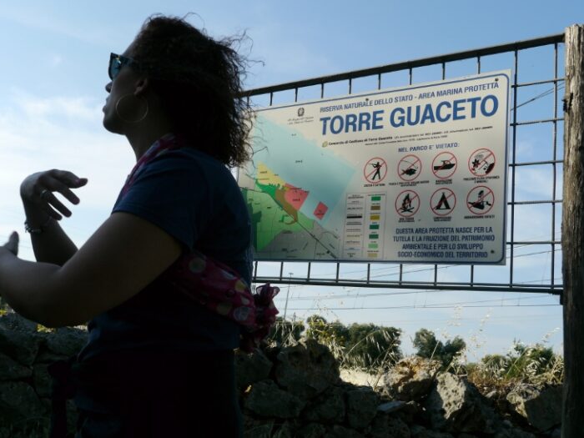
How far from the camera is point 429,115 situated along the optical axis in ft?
22.2

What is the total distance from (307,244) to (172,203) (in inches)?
236

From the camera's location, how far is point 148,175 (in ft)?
4.37

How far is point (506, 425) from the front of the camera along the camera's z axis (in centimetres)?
623

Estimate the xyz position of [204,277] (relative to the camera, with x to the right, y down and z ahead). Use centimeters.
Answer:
(-17, 11, 137)

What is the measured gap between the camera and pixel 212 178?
1397mm

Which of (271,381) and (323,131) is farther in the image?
(323,131)

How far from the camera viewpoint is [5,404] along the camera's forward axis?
482 cm

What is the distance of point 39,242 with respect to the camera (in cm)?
176

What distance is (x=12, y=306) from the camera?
1.35 metres

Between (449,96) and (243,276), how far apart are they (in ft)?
18.2

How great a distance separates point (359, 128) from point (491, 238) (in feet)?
5.71

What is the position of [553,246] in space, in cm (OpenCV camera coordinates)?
(225, 24, 618)

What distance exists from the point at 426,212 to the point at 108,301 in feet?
18.3

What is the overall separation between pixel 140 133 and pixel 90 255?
0.46 meters

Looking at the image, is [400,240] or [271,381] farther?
[400,240]

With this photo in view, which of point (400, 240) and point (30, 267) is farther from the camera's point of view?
point (400, 240)

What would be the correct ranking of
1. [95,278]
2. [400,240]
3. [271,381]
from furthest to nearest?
[400,240]
[271,381]
[95,278]

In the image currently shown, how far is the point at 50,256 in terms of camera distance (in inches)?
70.2

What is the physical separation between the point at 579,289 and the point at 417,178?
5.77 ft

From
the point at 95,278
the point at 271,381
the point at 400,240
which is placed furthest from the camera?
the point at 400,240

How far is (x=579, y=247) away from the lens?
5.80 metres

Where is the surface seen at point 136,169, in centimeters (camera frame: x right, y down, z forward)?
(-32, -10, 146)
